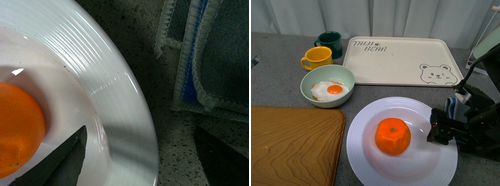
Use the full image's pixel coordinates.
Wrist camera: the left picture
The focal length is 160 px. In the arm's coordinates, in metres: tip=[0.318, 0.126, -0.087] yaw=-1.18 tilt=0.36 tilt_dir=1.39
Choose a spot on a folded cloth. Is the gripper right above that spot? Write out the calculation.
Folded cloth: at (218, 58)
Going straight down, the gripper lands at: (136, 129)
Error right in the image ≈ 0.039 m
Error up in the image ≈ 0.048 m
Image right, in the arm's axes = (cos(yaw), sin(yaw)) = (cos(-1.18), sin(-1.18)) = (0.381, -0.925)
Image up, in the arm's axes = (-sin(yaw), cos(yaw)) = (0.925, 0.381)
Move = error right × image right + error up × image up = 0.039 × (0.381, -0.925) + 0.048 × (0.925, 0.381) = (0.059, -0.018) m
New position = tip + move = (0.318, 0.126) + (0.059, -0.018) = (0.377, 0.108) m
Distance to move = √(0.059² + (-0.018)²) = 0.062 m
Lined up (within 0.02 m)? 0.062 ≥ 0.02, so no
